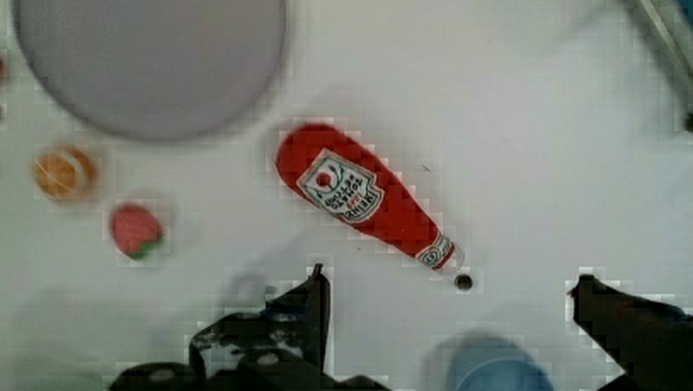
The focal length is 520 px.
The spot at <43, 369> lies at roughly 19.4 inches from the camera.
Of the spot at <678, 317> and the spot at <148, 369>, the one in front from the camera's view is the spot at <148, 369>.
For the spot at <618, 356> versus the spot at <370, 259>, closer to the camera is the spot at <618, 356>.
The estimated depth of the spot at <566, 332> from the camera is 18.7 inches.
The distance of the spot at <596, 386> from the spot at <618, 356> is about 14.7 inches.
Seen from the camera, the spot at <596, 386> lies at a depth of 18.4 inches.
